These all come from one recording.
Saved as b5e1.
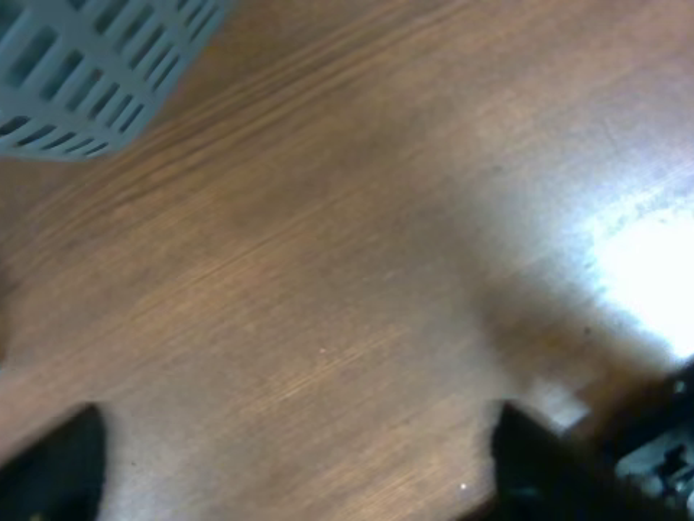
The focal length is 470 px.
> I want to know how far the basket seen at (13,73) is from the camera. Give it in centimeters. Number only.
15.3
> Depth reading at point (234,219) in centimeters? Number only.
32.8
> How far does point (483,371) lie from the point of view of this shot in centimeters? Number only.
34.7
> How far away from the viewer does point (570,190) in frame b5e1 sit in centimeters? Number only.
34.6
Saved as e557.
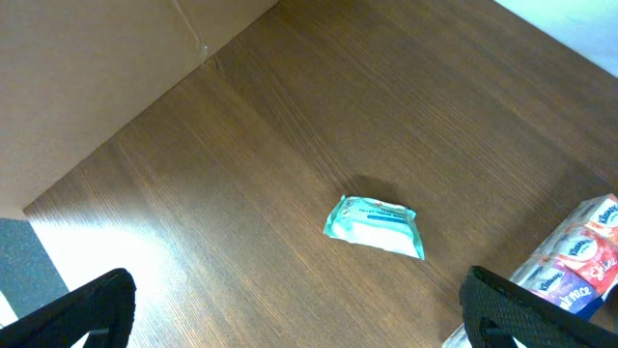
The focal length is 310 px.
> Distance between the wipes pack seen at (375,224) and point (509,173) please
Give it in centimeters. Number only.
21.6
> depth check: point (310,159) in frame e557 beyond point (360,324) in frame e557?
Yep.
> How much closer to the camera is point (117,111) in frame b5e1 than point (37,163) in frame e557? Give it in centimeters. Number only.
20.9
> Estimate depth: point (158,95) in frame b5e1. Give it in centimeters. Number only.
28.2
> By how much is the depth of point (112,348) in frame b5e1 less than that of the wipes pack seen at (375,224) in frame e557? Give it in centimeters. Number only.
6.3
